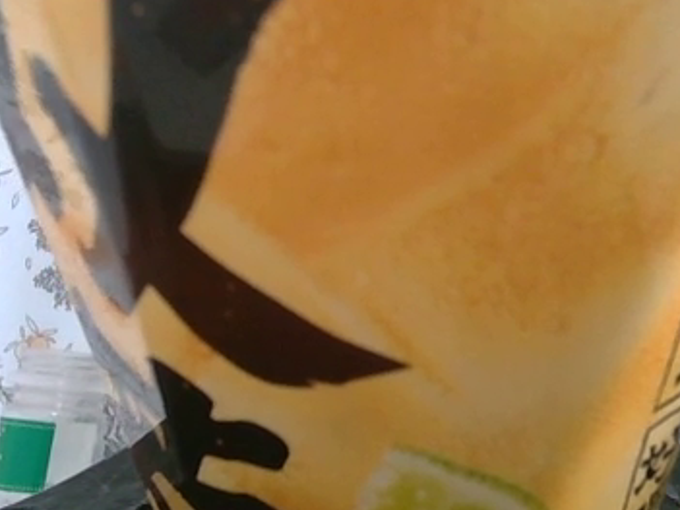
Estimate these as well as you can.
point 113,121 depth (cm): 4.9
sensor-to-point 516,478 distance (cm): 5.9
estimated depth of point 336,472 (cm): 6.0
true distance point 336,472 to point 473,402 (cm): 1.3
